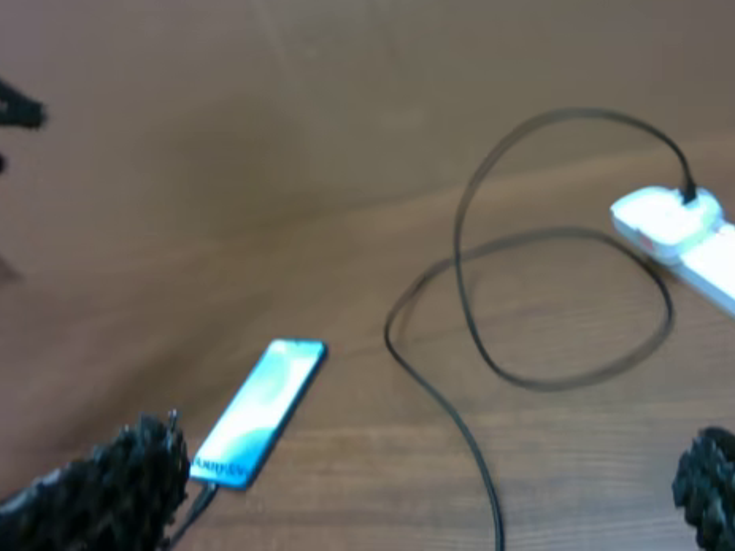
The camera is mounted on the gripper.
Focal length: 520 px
Pushing the phone rightward: does that bring it nearer the image centre?
yes
Where should a robot be, right or left of the phone, to push it away from the side edge of the picture it's nearest?
left
